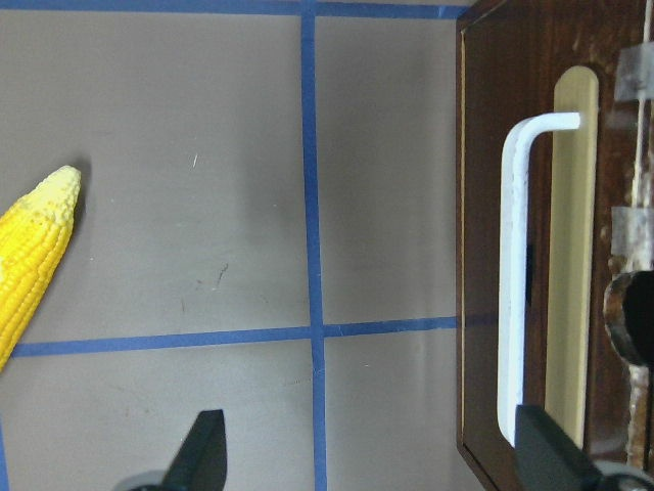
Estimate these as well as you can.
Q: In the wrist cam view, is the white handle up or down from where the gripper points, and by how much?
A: up by 0.100 m
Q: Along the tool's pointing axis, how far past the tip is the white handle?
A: roughly 0.063 m
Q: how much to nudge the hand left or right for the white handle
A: right by 0.073 m
